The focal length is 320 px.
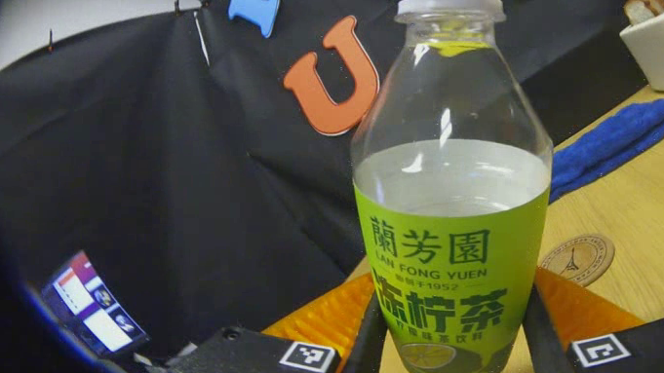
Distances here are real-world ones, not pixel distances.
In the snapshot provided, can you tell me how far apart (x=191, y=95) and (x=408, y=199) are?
3.545 feet

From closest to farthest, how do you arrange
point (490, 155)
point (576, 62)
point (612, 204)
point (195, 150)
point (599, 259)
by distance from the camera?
point (490, 155), point (599, 259), point (612, 204), point (576, 62), point (195, 150)

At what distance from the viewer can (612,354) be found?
4.3cm

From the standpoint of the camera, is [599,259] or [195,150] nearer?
[599,259]

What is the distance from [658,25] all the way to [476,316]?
0.500 metres

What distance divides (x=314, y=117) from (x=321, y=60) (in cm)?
16.2

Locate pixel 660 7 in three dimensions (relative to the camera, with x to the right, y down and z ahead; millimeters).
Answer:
(478, -311, 190)

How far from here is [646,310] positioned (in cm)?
11.9

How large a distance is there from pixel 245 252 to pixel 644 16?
1.083 meters

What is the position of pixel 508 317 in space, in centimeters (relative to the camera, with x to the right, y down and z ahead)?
(5.6, 5.6, 8.9)

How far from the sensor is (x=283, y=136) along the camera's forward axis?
0.864 metres

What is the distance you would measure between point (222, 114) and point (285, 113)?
10.73 inches

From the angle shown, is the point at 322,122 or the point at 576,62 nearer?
the point at 576,62

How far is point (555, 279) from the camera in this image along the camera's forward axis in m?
0.099

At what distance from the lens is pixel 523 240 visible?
0.073 meters

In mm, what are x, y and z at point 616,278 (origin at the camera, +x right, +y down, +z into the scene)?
(219, 103, 169)

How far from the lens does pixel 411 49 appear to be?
0.259ft

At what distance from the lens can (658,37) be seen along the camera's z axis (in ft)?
0.672

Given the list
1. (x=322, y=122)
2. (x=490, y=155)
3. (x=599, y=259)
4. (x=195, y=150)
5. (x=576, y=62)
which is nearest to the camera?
(x=490, y=155)

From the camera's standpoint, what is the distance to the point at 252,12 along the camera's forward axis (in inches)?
32.32

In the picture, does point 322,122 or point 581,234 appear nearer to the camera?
point 581,234

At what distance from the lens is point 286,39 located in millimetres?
764

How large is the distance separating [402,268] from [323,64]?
28.84 inches
